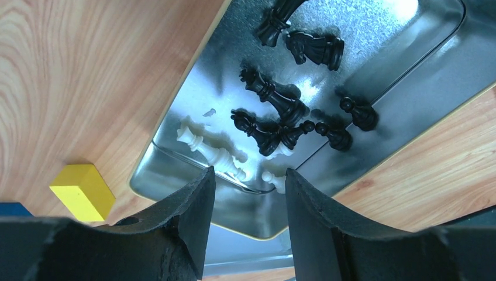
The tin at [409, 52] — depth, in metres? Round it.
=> It's about 0.15 metres away.
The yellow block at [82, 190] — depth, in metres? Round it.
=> It's about 0.20 metres away.
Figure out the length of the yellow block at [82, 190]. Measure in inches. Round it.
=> 2 inches or so.
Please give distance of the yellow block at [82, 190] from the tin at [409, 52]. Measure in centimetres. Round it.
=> ~25 centimetres
